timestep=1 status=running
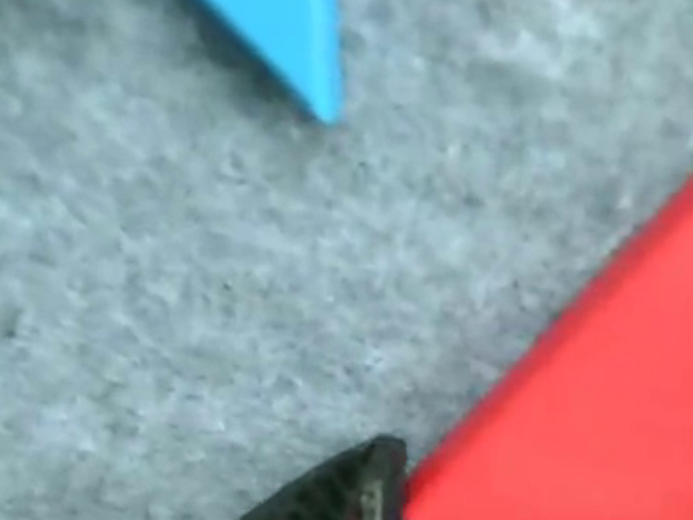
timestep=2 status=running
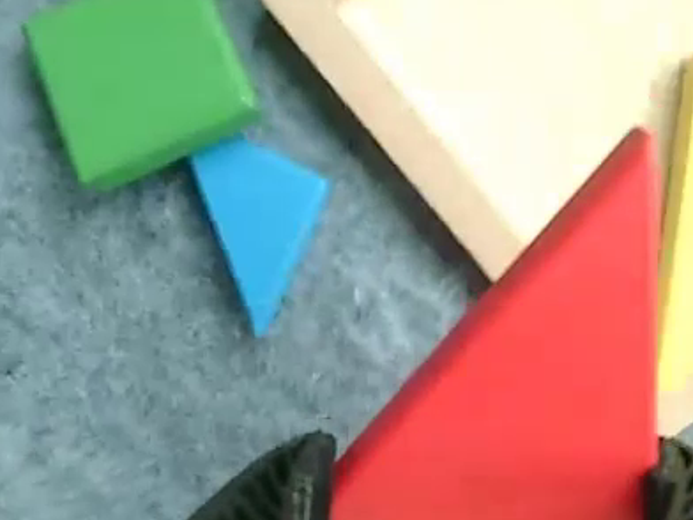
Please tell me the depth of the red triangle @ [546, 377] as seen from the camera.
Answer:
10.4 cm
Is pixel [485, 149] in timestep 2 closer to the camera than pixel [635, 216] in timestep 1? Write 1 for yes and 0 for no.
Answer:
0
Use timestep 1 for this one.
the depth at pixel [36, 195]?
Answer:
10.4 cm
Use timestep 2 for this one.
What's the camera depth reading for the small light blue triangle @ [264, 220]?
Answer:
16.0 cm
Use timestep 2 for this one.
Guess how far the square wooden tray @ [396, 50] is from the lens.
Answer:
16.1 cm
